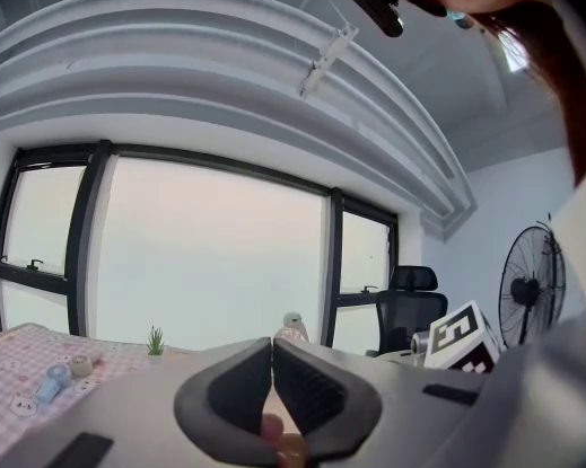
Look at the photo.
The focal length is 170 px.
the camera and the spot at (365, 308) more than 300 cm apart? No.
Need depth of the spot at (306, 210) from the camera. Looking through the camera, the spot at (306, 210) is about 134 cm away.
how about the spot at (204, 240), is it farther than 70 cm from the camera Yes.
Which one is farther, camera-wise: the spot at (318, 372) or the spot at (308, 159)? Of the spot at (318, 372) and the spot at (308, 159), the more distant from the viewpoint is the spot at (308, 159).
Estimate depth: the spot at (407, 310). From the lens, the spot at (407, 310) is about 100 cm away.
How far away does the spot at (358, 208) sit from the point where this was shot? Looking through the camera, the spot at (358, 208) is about 152 cm away.
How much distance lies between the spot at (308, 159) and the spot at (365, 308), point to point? Going straight from the spot at (308, 159) to the spot at (365, 308) covers 136 cm.
